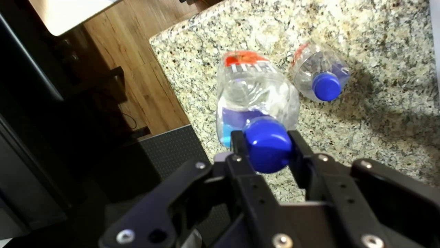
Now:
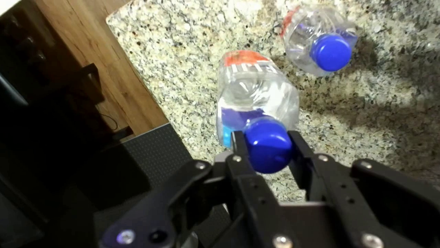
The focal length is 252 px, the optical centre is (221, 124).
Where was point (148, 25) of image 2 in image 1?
[183, 47]
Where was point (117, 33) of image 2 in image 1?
[157, 52]
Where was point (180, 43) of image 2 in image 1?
[208, 63]
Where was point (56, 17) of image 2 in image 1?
[92, 23]
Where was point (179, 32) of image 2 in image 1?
[208, 55]
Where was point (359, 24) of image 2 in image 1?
[359, 59]
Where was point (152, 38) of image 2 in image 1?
[185, 57]
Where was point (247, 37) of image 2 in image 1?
hidden
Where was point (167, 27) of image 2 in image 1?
[198, 50]
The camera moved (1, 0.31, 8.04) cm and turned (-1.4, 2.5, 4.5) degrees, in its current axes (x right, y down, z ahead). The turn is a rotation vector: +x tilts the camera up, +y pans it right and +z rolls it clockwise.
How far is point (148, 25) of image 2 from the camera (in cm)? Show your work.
Match in image 1: (183, 47)
Lens distortion: small
Without the rotation = (183, 47) rotated by (1.4, -2.5, -4.5) degrees = (165, 43)
Shift in y = 43 - 25 = 18 px
Pixels from centre = 43 - 124 = -81 px
Depth = (focal length * move down - pixels from centre * move ahead) / shift = (252 * 0.31 - (-81) * 8.04) / 18 = (78.12 - (-651.24)) / 18 = 729.36 / 18 = 40.5 cm
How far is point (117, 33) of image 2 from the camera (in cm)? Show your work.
Match in image 1: (157, 52)
Lens distortion: small
Without the rotation = (157, 52) rotated by (1.4, -2.5, -4.5) degrees = (139, 50)
Shift in x = 139 - 117 = 22 px
Pixels from centre = 139 - 221 = -82 px
Depth = (focal length * move right - pixels from centre * move ahead) / shift = (252 * 1 - (-82) * 8.04) / 22 = (252 - (-659.28)) / 22 = 911.28 / 22 = 41.4 cm
